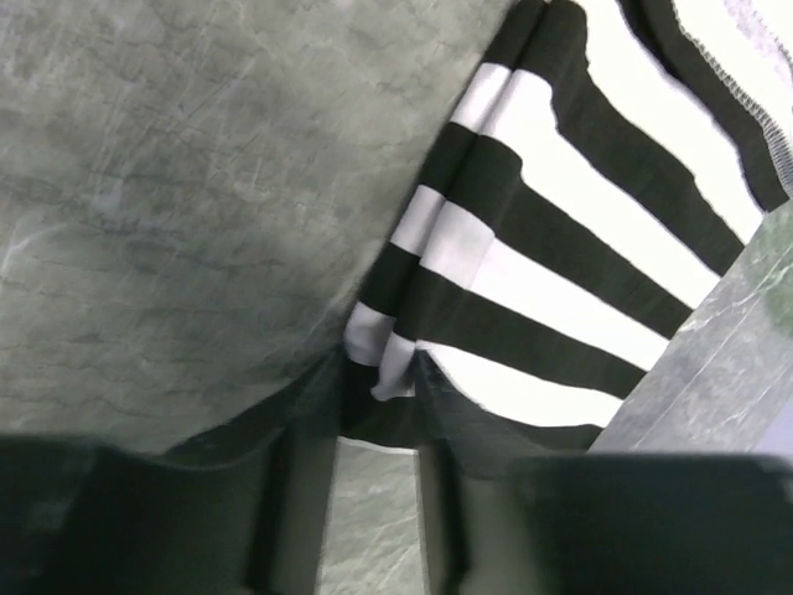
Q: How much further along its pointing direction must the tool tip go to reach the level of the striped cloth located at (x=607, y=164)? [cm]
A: about 6.5 centimeters
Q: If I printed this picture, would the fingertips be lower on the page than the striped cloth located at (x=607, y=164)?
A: yes
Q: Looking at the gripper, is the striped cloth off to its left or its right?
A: right
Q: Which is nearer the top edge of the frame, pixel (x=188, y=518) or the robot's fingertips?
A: the robot's fingertips
